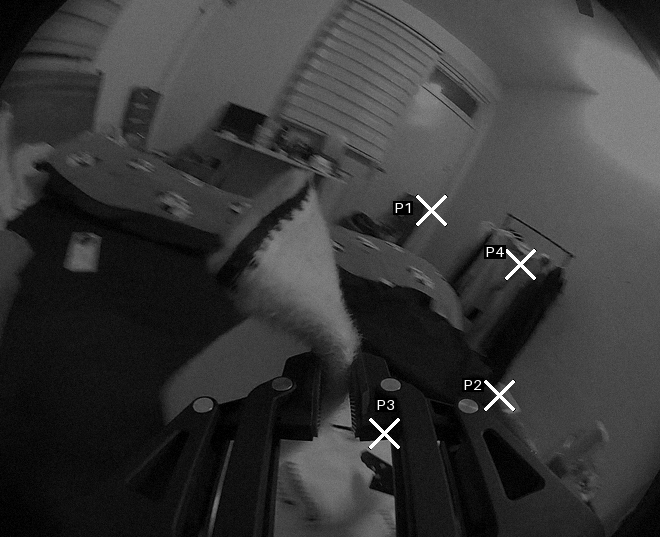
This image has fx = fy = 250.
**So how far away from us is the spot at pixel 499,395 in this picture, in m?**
about 1.24 metres

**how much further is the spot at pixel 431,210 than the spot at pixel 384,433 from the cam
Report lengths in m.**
about 2.32 metres

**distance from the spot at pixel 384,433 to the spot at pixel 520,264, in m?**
about 1.59 metres

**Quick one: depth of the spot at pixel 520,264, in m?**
about 1.20 metres

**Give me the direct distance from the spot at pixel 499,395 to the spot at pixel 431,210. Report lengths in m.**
about 1.84 metres

